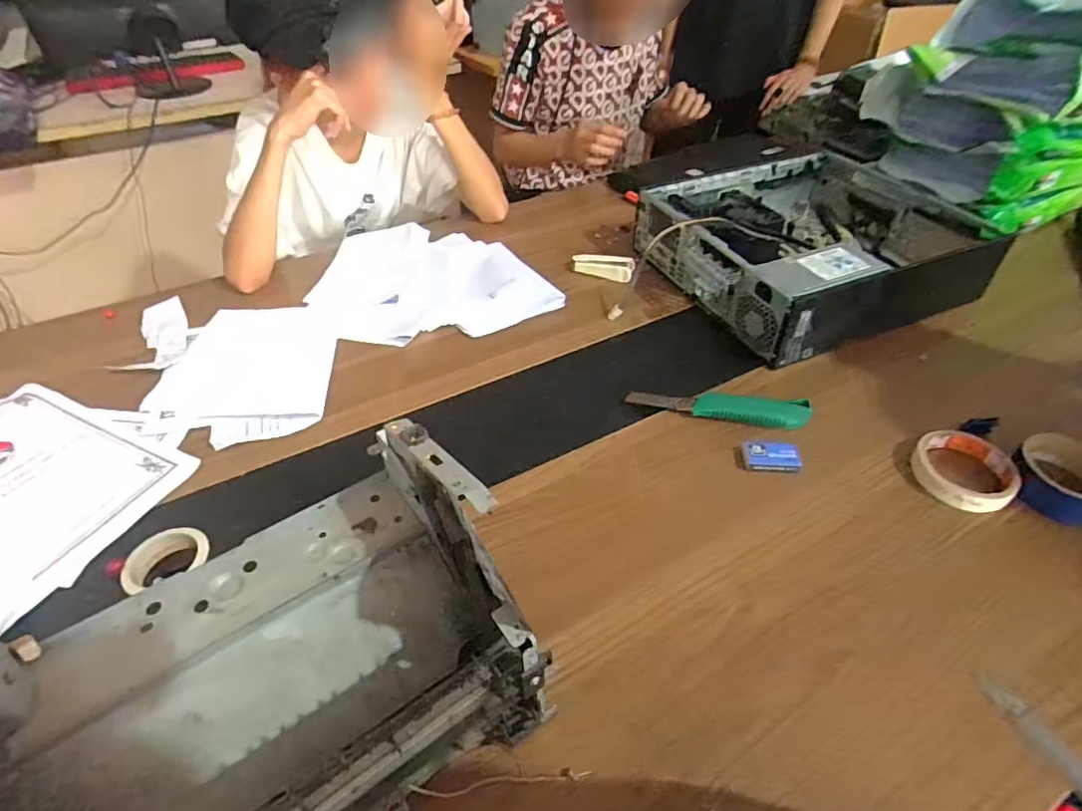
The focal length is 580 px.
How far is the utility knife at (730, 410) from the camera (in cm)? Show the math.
Opposite edges: (624, 400), (811, 415)
Real size across the view ~ 21.6 cm
Size in the image = sqrt((811 - 624)**2 + (415 - 400)**2) = 188 px
Distance from the camera = focal length * real size / size in the image = 580 * 21.6 / 188 = 66.6 cm
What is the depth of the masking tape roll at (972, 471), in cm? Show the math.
Opposite edges: (911, 452), (1018, 492)
Real size across the view ~ 11.6 cm
Size in the image = sqrt((1018 - 911)**2 + (492 - 452)**2) = 114 px
Distance from the camera = focal length * real size / size in the image = 580 * 11.6 / 114 = 59.0 cm
